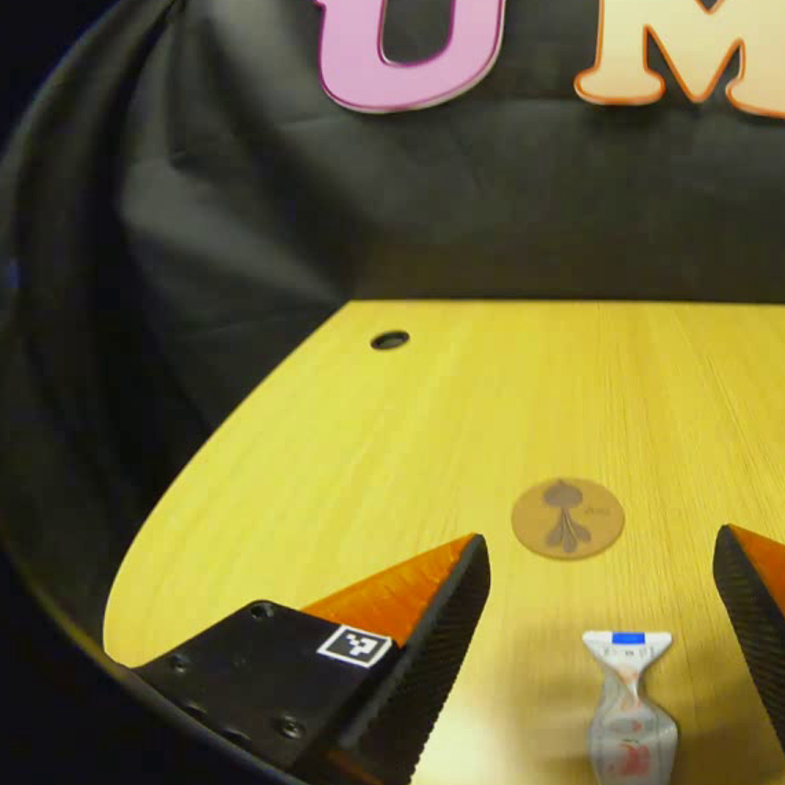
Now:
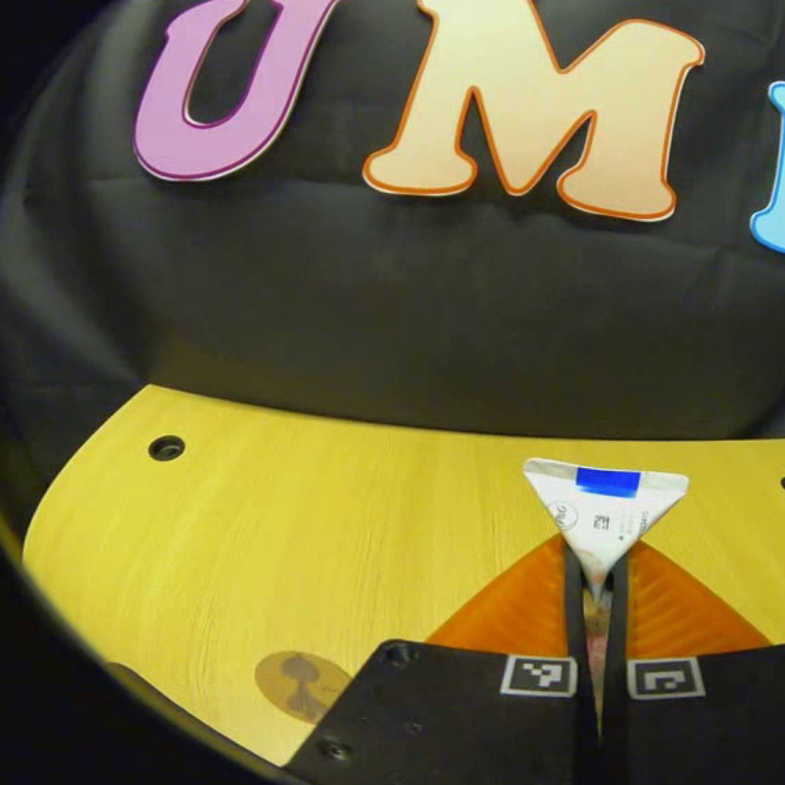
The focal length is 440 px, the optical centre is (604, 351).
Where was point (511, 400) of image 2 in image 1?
[708, 271]
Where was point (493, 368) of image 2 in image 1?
[693, 243]
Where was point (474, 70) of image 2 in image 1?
[642, 13]
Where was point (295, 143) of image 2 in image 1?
[504, 72]
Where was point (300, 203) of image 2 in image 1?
[517, 117]
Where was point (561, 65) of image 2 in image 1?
[706, 7]
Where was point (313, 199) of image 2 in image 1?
[528, 113]
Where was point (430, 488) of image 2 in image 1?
[653, 340]
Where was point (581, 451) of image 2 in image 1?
[764, 312]
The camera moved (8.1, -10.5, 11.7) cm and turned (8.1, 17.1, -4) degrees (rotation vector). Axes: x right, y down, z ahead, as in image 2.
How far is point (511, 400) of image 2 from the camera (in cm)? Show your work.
In image 1: (708, 271)
Lens distortion: too large to triangulate
Depth ~ 53.1 cm
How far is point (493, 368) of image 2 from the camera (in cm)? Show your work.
In image 1: (693, 243)
Lens distortion: too large to triangulate
Depth ~ 50.7 cm
